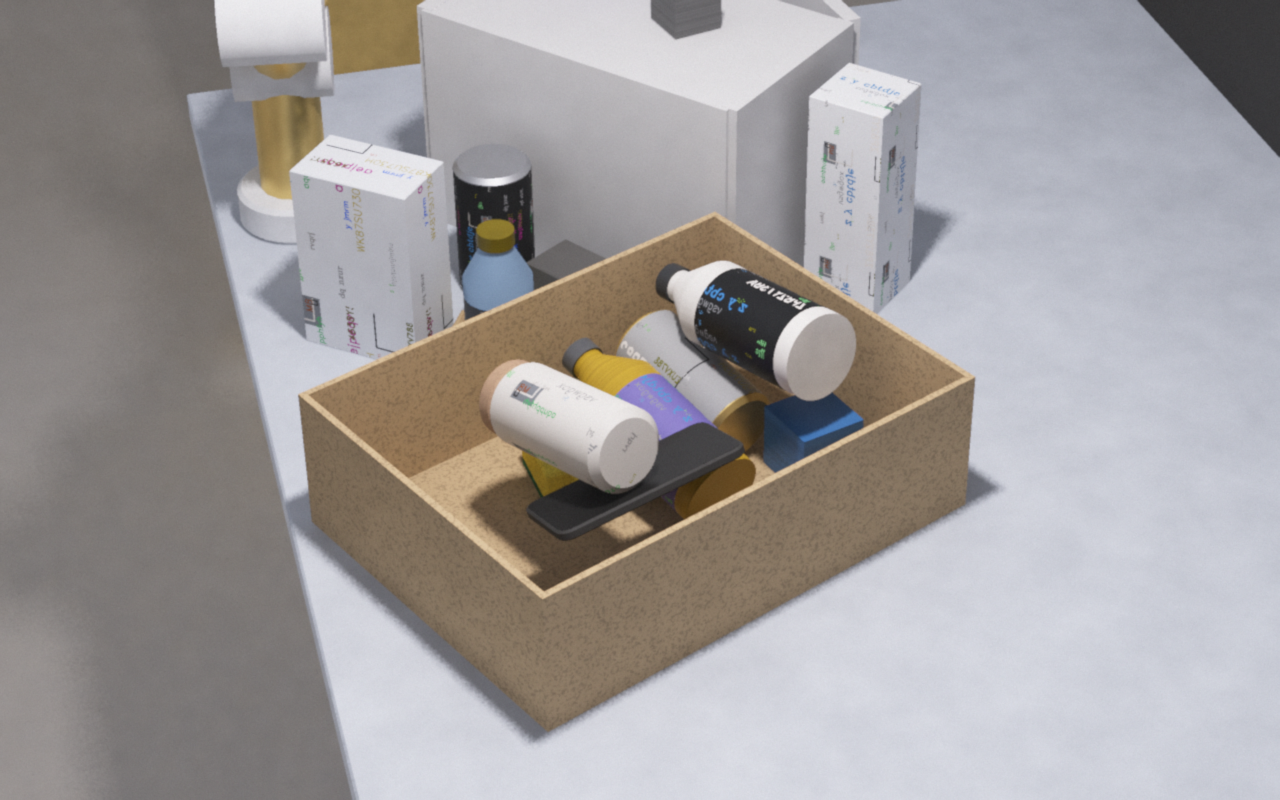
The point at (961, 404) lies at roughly 6.3ft from the camera.
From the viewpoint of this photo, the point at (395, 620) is 6.2ft away.
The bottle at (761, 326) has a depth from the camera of 6.3ft.
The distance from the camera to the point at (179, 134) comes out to 14.2ft.
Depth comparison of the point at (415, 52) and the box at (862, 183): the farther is the point at (415, 52).
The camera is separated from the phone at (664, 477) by 6.0ft.
